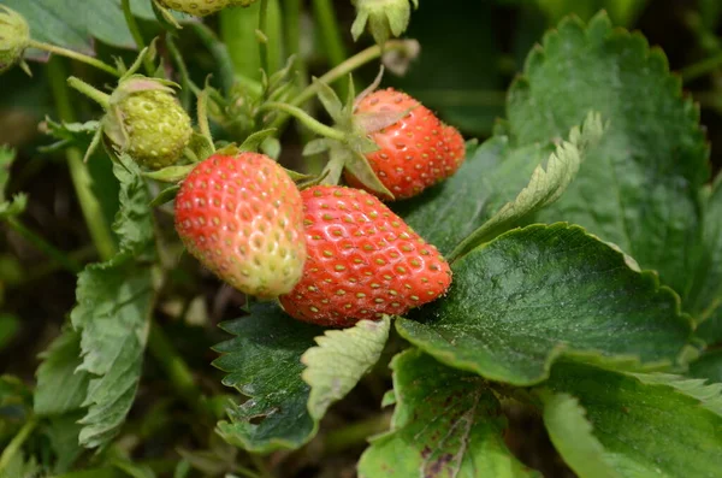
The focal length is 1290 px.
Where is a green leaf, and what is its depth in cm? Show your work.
Location: (548, 307)
Opposite edges: (398, 319), (678, 307)
Apparent span = sqrt((678 - 398)**2 + (319 - 307)**2) = 280 px
Actual span ~ 5.1 cm
Depth = focal length * actual span / apparent span = 1290 * 5.1 / 280 = 23.5 cm
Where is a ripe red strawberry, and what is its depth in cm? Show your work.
Location: (361, 261)
Opposite edges: (308, 243), (447, 288)
Apparent span = sqrt((447 - 308)**2 + (288 - 243)**2) = 146 px
Actual span ~ 2.7 cm
Depth = focal length * actual span / apparent span = 1290 * 2.7 / 146 = 23.9 cm
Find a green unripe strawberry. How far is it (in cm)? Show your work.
Location: (147, 122)
Opposite edges: (120, 83), (175, 163)
Apparent span = sqrt((175 - 120)**2 + (163 - 83)**2) = 97 px
Actual span ~ 1.7 cm
Depth = focal length * actual span / apparent span = 1290 * 1.7 / 97 = 22.6 cm
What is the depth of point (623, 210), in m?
0.292
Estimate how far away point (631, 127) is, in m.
0.292
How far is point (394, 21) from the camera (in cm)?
25.8
